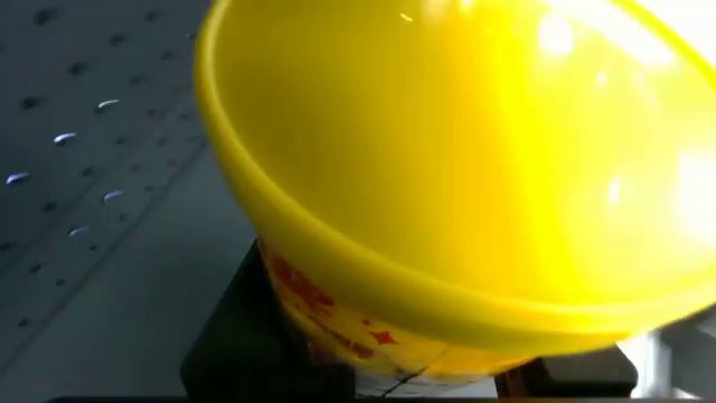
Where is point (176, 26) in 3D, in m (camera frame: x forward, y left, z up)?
(0.217, 0.106, 0.110)

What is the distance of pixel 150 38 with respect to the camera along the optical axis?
0.20 meters

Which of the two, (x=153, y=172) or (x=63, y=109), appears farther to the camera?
(x=153, y=172)

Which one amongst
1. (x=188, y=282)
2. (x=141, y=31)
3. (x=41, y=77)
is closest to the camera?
(x=41, y=77)

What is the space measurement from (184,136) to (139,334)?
135 mm

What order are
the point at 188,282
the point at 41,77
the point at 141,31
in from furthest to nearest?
the point at 188,282
the point at 141,31
the point at 41,77

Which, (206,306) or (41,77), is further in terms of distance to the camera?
(206,306)

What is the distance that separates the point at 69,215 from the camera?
0.663 ft

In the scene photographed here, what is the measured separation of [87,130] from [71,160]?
0.02 metres

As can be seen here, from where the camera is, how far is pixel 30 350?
210mm

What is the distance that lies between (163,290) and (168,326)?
0.076 feet

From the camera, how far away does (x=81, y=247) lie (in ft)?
0.72

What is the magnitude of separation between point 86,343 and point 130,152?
0.12 m

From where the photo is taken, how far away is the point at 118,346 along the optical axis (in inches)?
8.53

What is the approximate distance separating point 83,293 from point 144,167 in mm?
87

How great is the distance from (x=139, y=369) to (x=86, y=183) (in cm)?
11.0

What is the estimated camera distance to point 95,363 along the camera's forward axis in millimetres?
211

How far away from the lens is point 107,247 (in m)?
0.24

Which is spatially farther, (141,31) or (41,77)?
(141,31)

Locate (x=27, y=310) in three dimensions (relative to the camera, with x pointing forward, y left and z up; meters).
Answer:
(0.202, 0.179, -0.055)

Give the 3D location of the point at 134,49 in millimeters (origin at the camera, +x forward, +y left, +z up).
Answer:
(197, 119, 87)

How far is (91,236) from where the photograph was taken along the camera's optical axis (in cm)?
22.1

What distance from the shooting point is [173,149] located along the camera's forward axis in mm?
260
